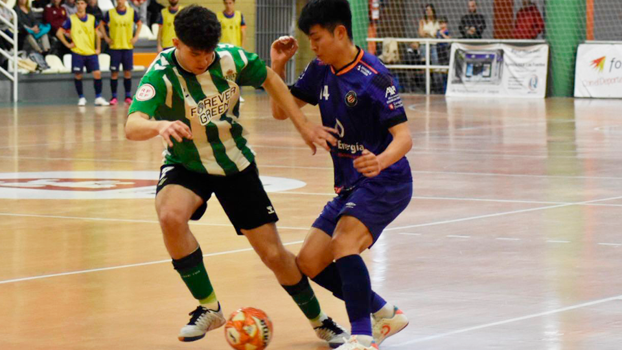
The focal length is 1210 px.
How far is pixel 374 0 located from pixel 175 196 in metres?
25.6

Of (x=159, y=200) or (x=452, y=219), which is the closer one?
(x=159, y=200)

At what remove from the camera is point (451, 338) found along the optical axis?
16.8ft

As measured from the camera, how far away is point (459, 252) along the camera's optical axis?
743cm

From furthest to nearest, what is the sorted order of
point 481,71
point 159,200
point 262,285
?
point 481,71
point 262,285
point 159,200

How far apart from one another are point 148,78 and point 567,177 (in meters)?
7.28

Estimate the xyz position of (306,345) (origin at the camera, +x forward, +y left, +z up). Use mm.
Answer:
(5141, 21, -725)

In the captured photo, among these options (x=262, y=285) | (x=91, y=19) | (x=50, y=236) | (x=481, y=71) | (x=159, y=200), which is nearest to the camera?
(x=159, y=200)

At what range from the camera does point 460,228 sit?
846 cm

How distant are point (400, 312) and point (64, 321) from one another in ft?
5.04

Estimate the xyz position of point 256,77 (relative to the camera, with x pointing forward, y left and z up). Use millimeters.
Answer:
(5324, 242, 431)

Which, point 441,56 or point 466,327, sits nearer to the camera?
point 466,327

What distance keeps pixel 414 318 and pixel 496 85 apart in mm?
22852

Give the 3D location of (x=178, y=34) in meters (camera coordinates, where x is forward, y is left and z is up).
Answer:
(4.98, 0.55, 0.58)

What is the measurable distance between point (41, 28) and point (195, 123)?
64.5 ft

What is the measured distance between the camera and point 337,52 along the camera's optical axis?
5.01m

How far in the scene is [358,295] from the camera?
4746 millimetres

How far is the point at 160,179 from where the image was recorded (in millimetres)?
5375

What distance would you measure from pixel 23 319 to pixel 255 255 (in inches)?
82.5

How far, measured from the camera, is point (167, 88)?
5195mm

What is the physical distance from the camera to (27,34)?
23953mm

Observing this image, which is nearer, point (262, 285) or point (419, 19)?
point (262, 285)

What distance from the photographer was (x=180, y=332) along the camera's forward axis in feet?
16.7
